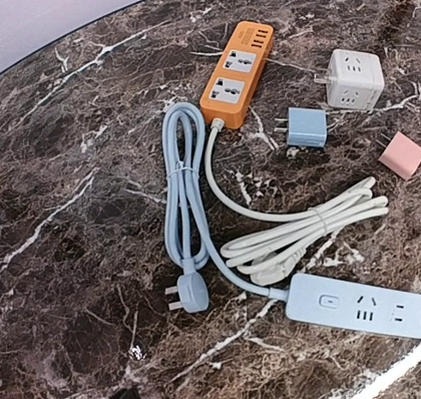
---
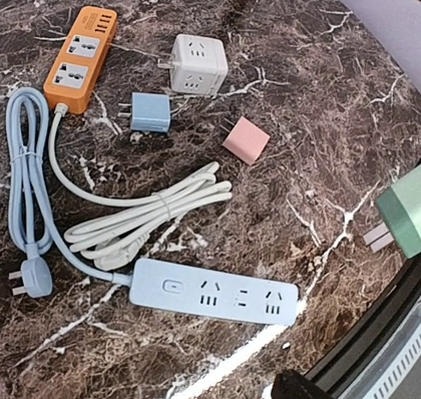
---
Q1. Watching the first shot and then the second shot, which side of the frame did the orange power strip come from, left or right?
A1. right

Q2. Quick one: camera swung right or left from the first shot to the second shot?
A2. right

